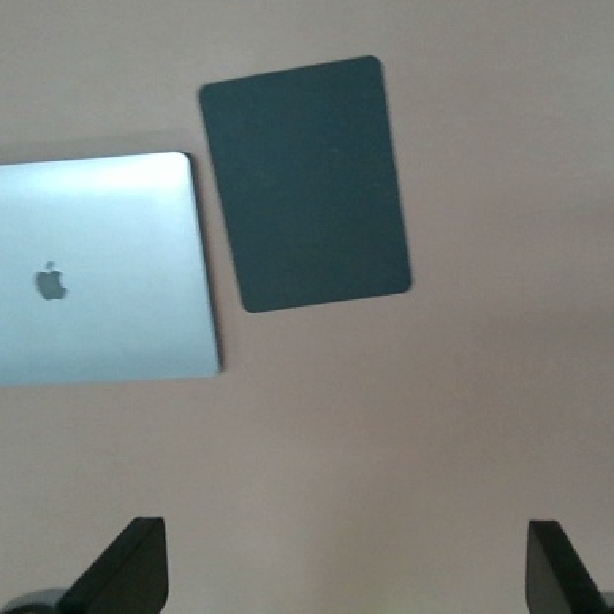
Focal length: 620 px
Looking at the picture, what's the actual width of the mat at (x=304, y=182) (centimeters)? Looks like 16 cm.
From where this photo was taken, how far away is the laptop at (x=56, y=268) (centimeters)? 58 cm or so.
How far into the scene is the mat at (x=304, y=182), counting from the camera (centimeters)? The camera is 55 cm from the mat at (x=304, y=182).
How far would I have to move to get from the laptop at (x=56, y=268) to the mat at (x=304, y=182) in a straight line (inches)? I get 10 in.
